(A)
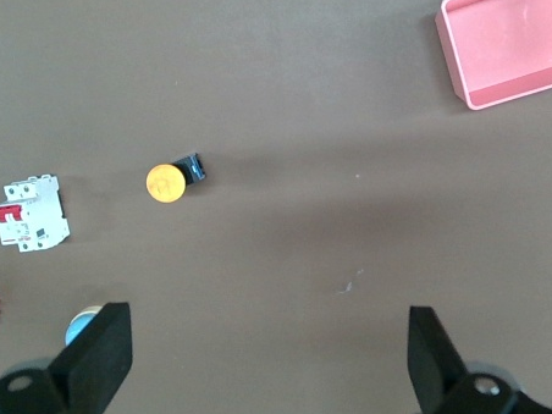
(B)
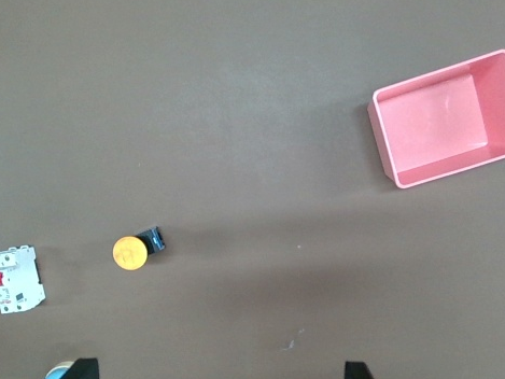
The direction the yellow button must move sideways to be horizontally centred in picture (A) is right.
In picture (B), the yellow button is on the left.
